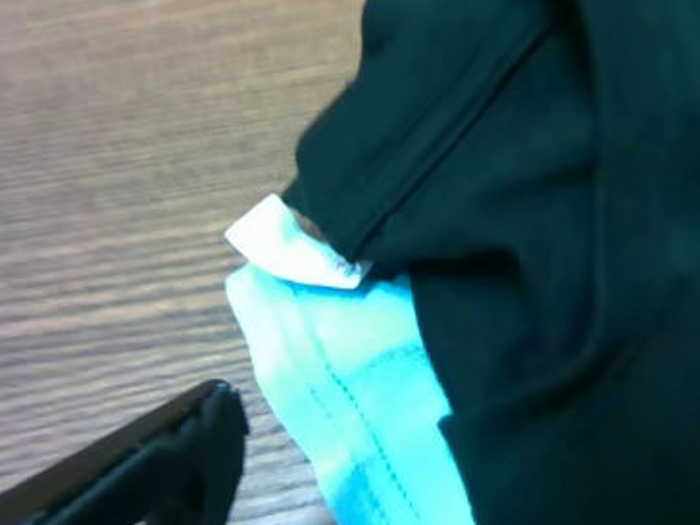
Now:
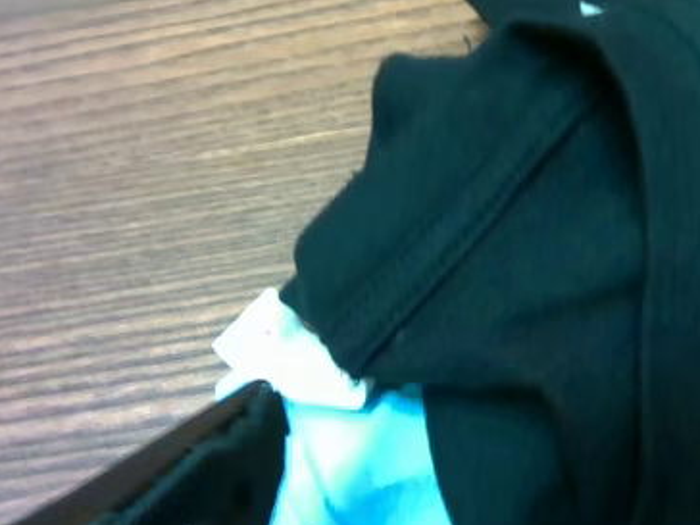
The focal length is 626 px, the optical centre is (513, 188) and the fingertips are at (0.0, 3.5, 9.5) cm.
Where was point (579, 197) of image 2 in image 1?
[544, 97]
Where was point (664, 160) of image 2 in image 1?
[612, 59]
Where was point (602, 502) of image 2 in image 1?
[564, 346]
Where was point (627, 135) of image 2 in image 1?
[584, 44]
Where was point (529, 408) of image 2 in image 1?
[502, 276]
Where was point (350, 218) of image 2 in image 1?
[344, 122]
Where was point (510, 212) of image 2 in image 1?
[485, 114]
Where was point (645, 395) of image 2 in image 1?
[599, 259]
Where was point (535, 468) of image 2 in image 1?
[508, 324]
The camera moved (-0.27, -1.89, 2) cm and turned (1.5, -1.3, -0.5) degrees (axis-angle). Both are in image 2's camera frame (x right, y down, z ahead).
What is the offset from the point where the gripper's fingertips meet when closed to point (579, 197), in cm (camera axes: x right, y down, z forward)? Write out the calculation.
Same point in image 1: (544, 97)
Lens distortion: small
Without the rotation = (544, 97) rotated by (-1.5, 1.3, 0.5) degrees = (559, 114)
Parallax in y = 114 - 197 = -83 px
Pixels from centre = 114 - 188 = -74 px
Depth = (focal length * move down - pixels from centre * move ahead) / parallax = (626 * (-1.89) - (-74) * 2) / (-83) = (-1183.14 - (-148)) / (-83) = -1035.14 / (-83) = 12.5 cm
Right of the camera = (x - centre x) * depth / focal length = (579 - 513) * 12.5 / 626 = 1.3 cm
Down from the camera = (y - centre y) * depth / focal length = (197 - 188) * 12.5 / 626 = 0.2 cm
Offset = (right, down, depth) - fingertips = (1.3, 0.2, 12.5) - (0.0, 3.5, 9.5) = (1.3, -3.3, 3.0) cm
Between the fingers? no
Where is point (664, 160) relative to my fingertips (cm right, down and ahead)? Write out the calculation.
Same point in image 1: (612, 59)
Lens distortion: small
Without the rotation = (612, 59) rotated by (-1.5, 1.3, 0.5) degrees = (627, 76)
Parallax in y = 76 - 160 = -84 px
Pixels from centre = 76 - 188 = -112 px
Depth = (focal length * move down - pixels from centre * move ahead) / parallax = (626 * (-1.89) - (-112) * 2) / (-84) = (-1183.14 - (-224)) / (-84) = -959.14 / (-84) = 11.4 cm
Right of the camera = (x - centre x) * depth / focal length = (664 - 513) * 11.4 / 626 = 2.7 cm
Down from the camera = (y - centre y) * depth / focal length = (160 - 188) * 11.4 / 626 = -0.5 cm
Offset = (right, down, depth) - fingertips = (2.7, -0.5, 11.4) - (0.0, 3.5, 9.5) = (2.7, -4.0, 1.9) cm
Between the fingers? no
